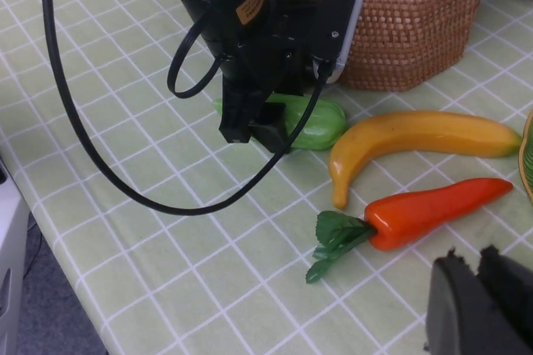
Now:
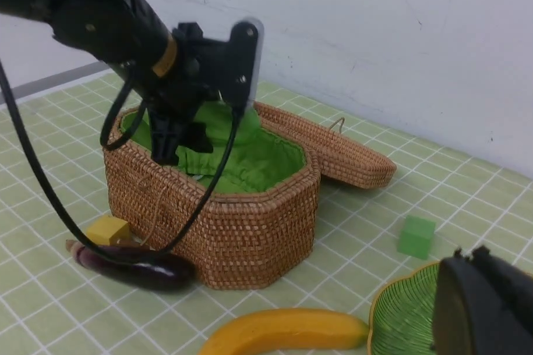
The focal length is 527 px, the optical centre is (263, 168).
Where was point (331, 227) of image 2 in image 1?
[486, 33]
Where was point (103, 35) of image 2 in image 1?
moved
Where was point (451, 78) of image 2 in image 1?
out of view
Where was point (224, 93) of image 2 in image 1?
moved
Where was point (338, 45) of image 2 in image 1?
out of view
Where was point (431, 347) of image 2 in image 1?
out of view
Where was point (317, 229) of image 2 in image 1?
[470, 34]
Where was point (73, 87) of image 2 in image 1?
out of view
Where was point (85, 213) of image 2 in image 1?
hidden
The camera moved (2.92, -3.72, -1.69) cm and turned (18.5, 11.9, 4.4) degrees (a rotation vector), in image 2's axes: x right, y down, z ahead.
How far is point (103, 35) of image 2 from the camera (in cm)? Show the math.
Same point in image 1: it moved, so can't triangulate
Depth by eye ~ 36.8 cm
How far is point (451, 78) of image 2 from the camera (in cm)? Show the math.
Same point in image 1: out of view, so can't triangulate
Depth by eye ~ 84.0 cm
